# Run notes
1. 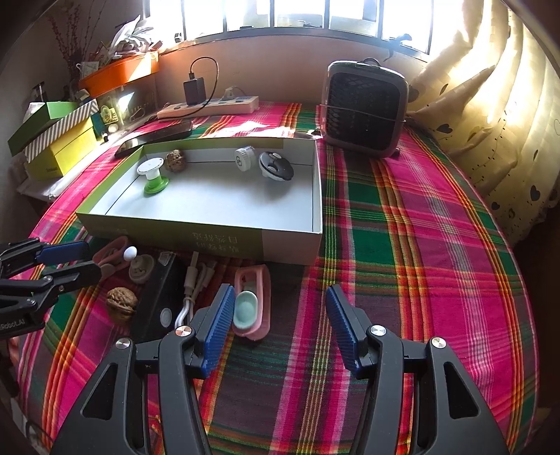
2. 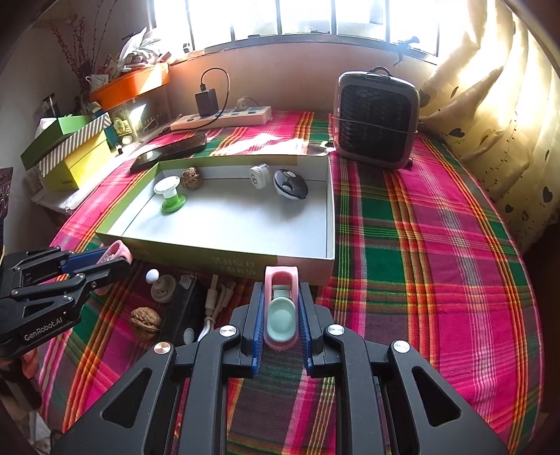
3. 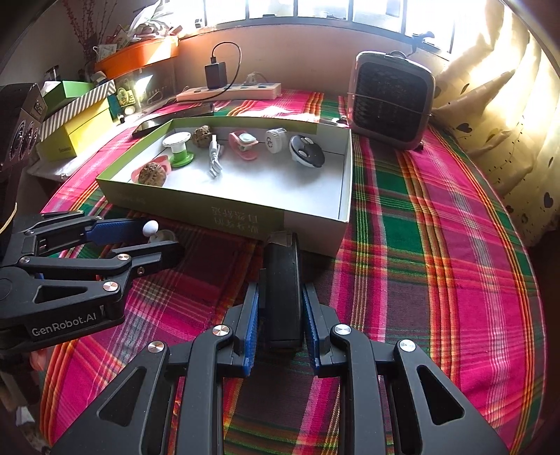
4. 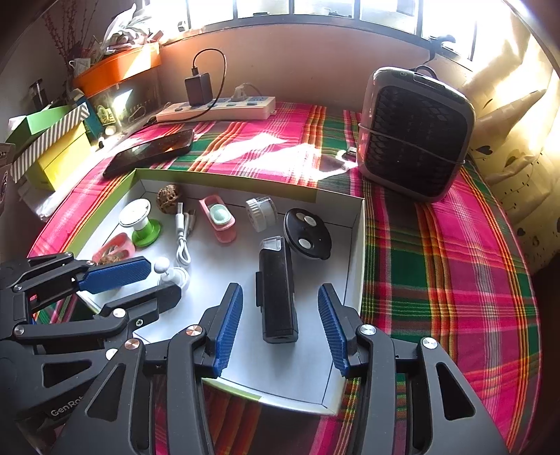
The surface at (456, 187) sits 23.3 centimetres from the camera.
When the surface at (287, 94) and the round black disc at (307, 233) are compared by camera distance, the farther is the surface at (287, 94).
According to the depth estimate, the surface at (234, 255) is 16.6 centimetres from the camera.
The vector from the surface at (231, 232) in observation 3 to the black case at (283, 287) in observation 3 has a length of 6.9 centimetres.
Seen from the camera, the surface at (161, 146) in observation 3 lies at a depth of 24.2 centimetres.
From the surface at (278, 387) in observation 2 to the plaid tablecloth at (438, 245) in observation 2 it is 19.6 centimetres.
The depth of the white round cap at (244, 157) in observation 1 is 22.0 centimetres.
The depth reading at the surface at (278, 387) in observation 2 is 11.5 centimetres.
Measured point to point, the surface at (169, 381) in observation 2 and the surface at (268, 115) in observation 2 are 49.7 centimetres apart.
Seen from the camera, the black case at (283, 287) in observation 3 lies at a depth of 10.3 centimetres.
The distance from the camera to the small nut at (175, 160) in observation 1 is 22.8 centimetres.
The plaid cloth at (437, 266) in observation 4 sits 15.4 centimetres from the camera.
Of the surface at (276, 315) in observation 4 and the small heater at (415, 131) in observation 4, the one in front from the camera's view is the surface at (276, 315) in observation 4.
